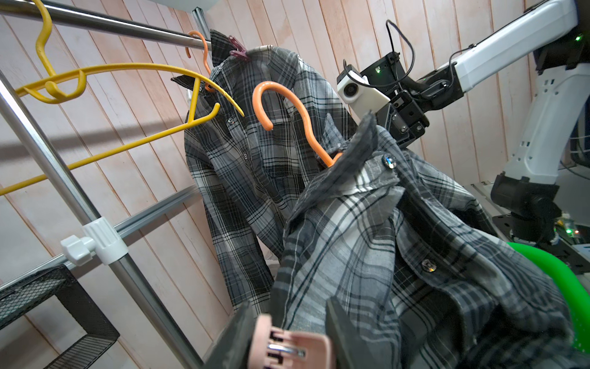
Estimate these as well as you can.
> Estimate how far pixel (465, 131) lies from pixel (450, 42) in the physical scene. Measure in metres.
I'd say 0.256 m.
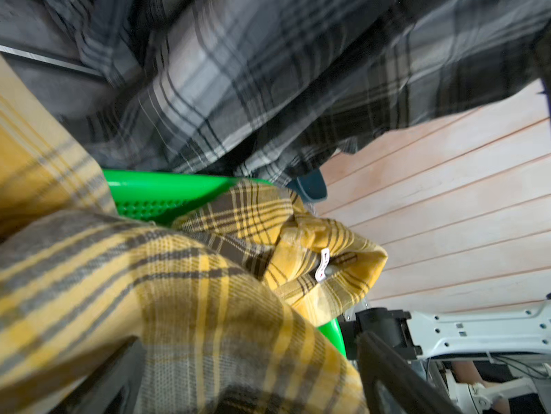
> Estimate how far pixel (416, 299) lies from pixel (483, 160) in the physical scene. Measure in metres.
I'd say 0.368 m.
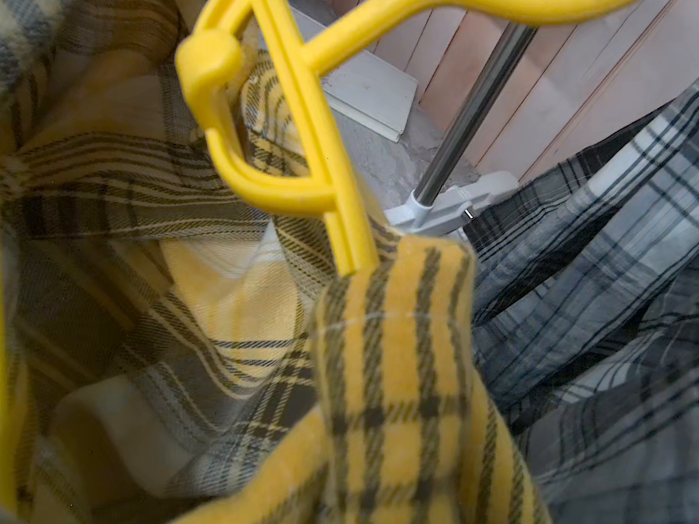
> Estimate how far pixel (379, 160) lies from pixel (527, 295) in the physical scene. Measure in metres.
I'd say 0.302 m.
